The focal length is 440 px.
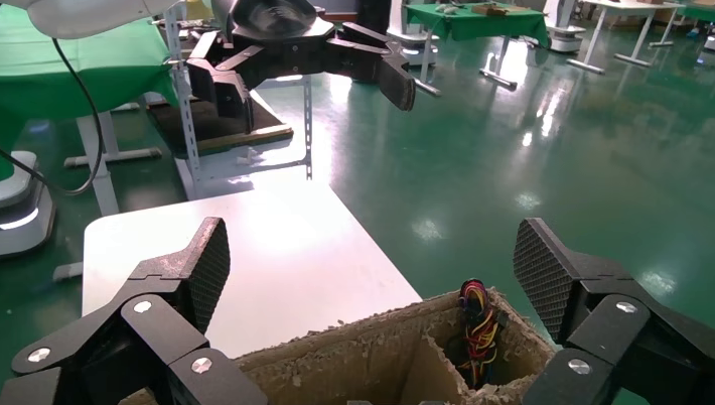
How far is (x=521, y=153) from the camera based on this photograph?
3006mm

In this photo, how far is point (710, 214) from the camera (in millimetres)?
2539

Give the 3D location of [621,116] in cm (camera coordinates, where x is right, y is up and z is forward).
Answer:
(219.1, 71.6, 370.1)

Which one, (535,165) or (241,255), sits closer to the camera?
(241,255)

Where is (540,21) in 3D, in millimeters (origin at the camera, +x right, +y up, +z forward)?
(1692, 1680, 4119)

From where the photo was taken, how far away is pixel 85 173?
94.73 inches

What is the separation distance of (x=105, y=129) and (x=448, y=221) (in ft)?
6.33

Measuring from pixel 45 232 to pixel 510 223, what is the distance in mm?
2183

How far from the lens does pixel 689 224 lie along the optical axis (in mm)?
2433

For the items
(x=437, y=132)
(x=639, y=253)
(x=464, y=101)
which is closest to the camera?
(x=639, y=253)

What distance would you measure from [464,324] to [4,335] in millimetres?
1722

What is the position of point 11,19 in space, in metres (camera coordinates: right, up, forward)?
(-1.442, 0.762, 1.765)

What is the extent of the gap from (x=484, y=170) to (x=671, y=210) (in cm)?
104.5

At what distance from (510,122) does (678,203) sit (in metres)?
1.26

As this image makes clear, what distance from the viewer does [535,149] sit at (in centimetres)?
308.5

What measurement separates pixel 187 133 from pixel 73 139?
1716 mm

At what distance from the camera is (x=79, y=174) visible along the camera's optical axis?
239.9 centimetres

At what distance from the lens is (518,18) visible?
13.147ft

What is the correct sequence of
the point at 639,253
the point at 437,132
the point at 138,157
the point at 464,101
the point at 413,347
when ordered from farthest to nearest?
1. the point at 464,101
2. the point at 437,132
3. the point at 138,157
4. the point at 639,253
5. the point at 413,347

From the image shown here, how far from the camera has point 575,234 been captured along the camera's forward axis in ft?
7.58

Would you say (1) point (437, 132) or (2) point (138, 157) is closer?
(2) point (138, 157)

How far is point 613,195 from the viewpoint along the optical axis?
264.5 cm
